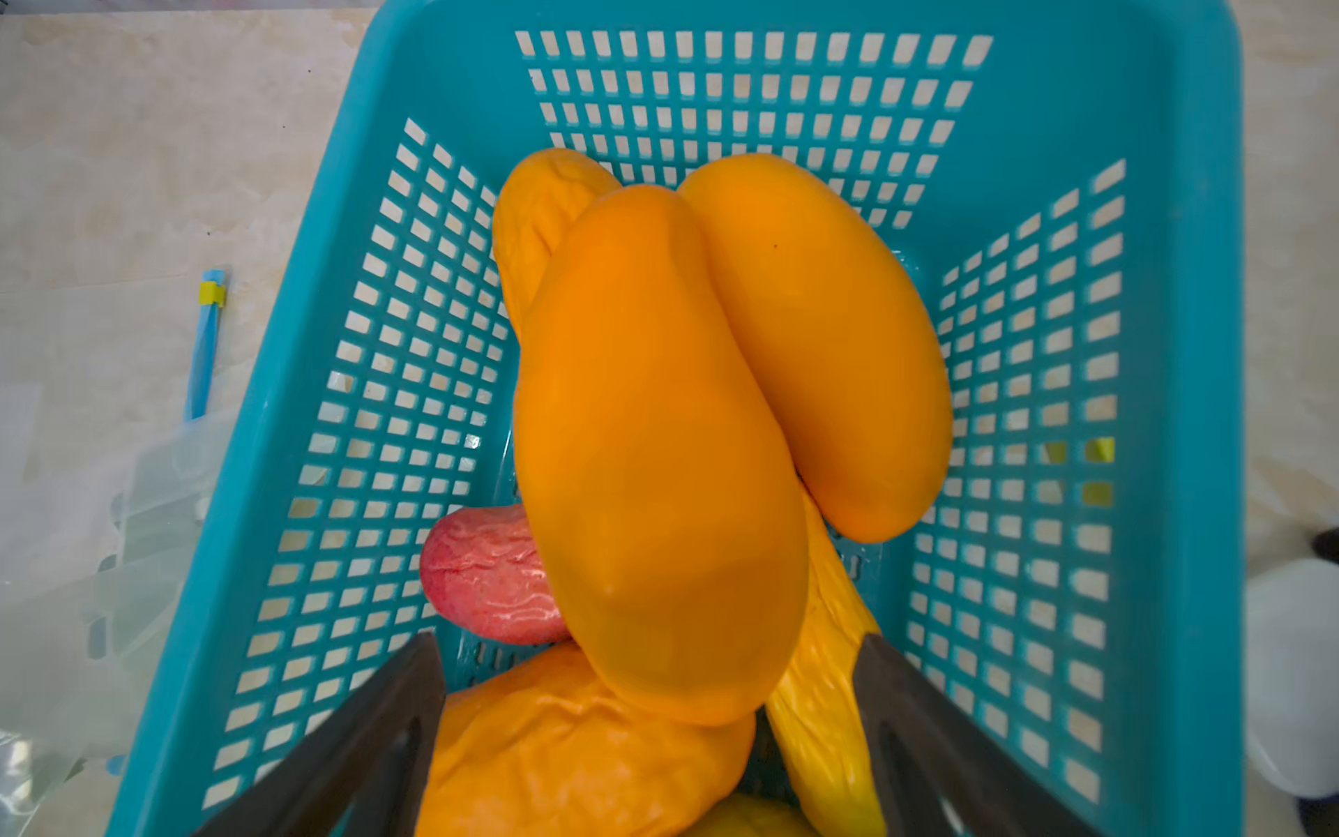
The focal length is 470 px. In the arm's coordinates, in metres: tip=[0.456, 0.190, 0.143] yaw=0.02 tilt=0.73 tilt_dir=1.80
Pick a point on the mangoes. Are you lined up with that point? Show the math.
Mangoes: pixel (653, 448)
Spot straight below the gripper: (669, 649)
Error right in the picture ≈ -0.003 m
Error up in the picture ≈ 0.044 m
Picture right, in the arm's axes = (cos(yaw), sin(yaw)) = (cos(0.02), sin(0.02)) = (1.000, 0.020)
Picture up, in the arm's axes = (-sin(yaw), cos(yaw)) = (-0.020, 1.000)
Move = error right · picture right + error up · picture up = -0.003 · (1.000, 0.020) + 0.044 · (-0.020, 1.000) = (-0.004, 0.044) m
Target = tip + move = (0.456, 0.190) + (-0.004, 0.044) = (0.452, 0.234) m
Length of the move = √((-0.004)² + 0.044²) = 0.044 m
Lined up (within 0.02 m)? 0.044 ≥ 0.02, so no
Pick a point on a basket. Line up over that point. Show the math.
Basket: pixel (1196, 289)
Spot straight below the gripper: (669, 649)
Error right in the picture ≈ 0.125 m
Error up in the picture ≈ 0.079 m
Picture right, in the arm's axes = (cos(yaw), sin(yaw)) = (cos(0.02), sin(0.02)) = (1.000, 0.020)
Picture up, in the arm's axes = (-sin(yaw), cos(yaw)) = (-0.020, 1.000)
Move = error right · picture right + error up · picture up = 0.125 · (1.000, 0.020) + 0.079 · (-0.020, 1.000) = (0.123, 0.082) m
Target = tip + move = (0.456, 0.190) + (0.123, 0.082) = (0.579, 0.272) m
Length of the move = √(0.123² + 0.082²) = 0.148 m
Lined up to begin with (within 0.02 m)? 0.148 ≥ 0.02, so no
